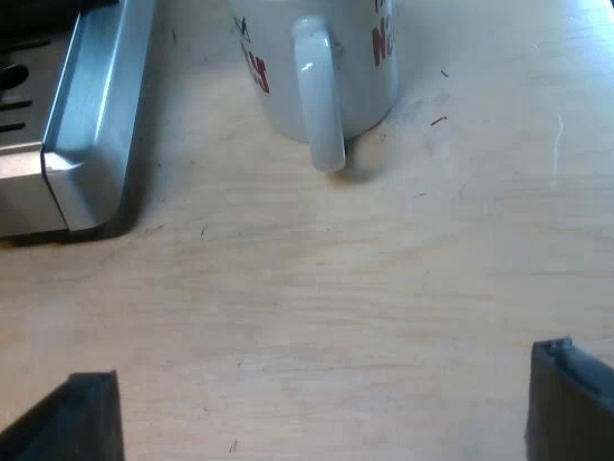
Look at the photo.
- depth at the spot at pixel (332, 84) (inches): 12
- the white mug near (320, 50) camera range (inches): 12
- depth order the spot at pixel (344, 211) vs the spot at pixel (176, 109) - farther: spot at pixel (176, 109)
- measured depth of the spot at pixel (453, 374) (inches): 11
